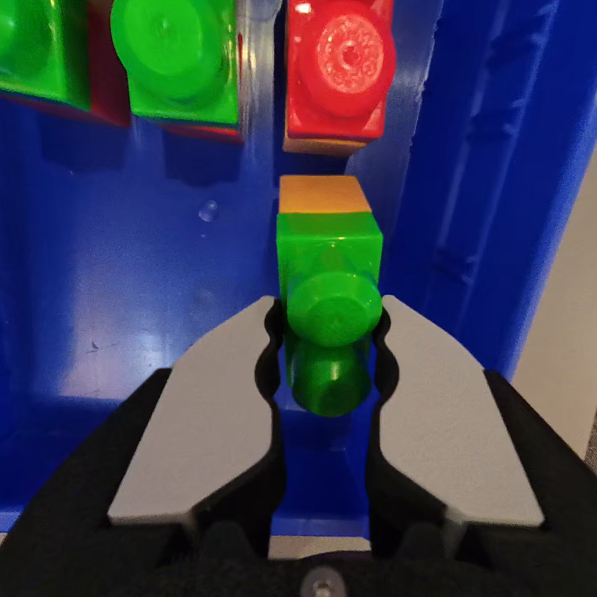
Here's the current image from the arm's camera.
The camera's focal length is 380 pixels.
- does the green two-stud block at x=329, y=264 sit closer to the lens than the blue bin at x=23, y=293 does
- Yes
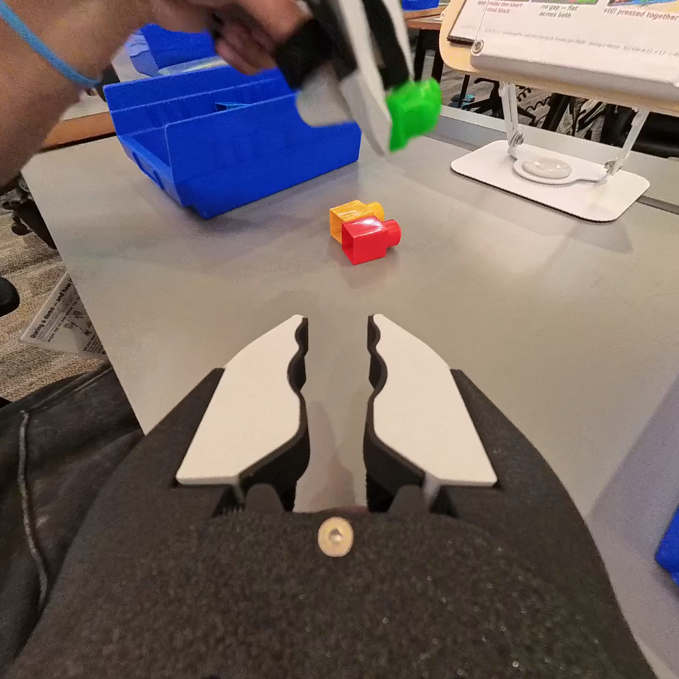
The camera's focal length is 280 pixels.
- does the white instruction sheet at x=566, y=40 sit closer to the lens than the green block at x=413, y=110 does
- No
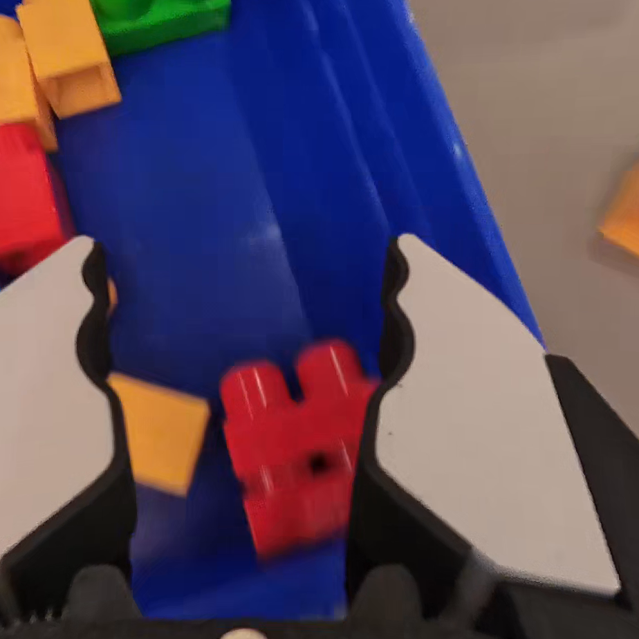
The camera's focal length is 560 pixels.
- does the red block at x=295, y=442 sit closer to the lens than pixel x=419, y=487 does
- No
